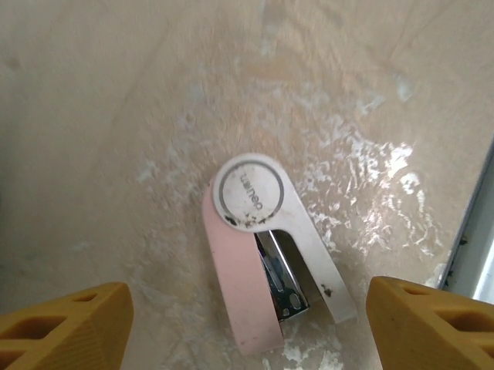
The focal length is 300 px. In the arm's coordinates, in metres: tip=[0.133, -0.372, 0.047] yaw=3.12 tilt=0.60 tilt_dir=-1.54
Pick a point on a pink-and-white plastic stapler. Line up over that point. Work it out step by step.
Pink-and-white plastic stapler: pixel (266, 254)
Where the gripper would land: (247, 288)
Error right in the image ≈ 0.007 m
Error up in the image ≈ 0.011 m
Image right, in the arm's axes = (cos(yaw), sin(yaw)) = (cos(3.12), sin(3.12)) = (-1.000, 0.022)
Image up, in the arm's axes = (-sin(yaw), cos(yaw)) = (-0.022, -1.000)
Move = error right × image right + error up × image up = 0.007 × (-1.000, 0.022) + 0.011 × (-0.022, -1.000) = (-0.007, -0.011) m
Goal = tip + move = (0.133, -0.372) + (-0.007, -0.011) = (0.126, -0.383) m
Distance to move = √((-0.007)² + (-0.011)²) = 0.013 m
Lined up before moving (within 0.02 m)? 0.013 < 0.02, so yes
